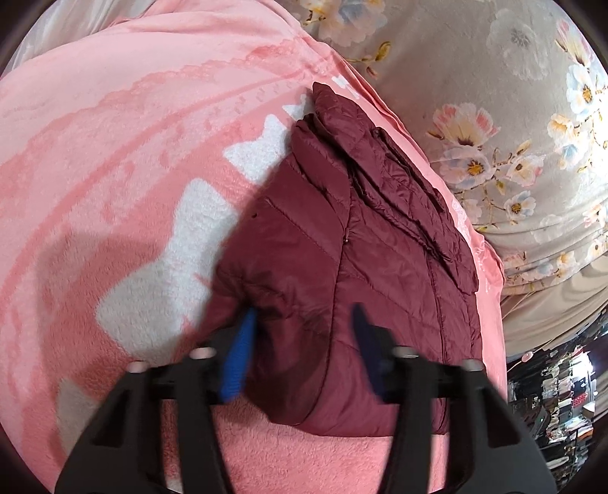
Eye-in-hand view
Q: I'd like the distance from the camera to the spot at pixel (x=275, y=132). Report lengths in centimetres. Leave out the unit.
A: 22.6
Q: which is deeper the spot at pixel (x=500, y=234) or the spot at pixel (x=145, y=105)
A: spot at pixel (x=500, y=234)
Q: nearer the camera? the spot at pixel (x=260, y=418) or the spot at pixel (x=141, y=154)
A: spot at pixel (x=260, y=418)
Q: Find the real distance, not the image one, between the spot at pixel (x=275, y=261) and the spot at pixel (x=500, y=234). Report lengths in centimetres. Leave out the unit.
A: 104.3
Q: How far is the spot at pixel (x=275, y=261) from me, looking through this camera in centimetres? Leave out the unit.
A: 13.1
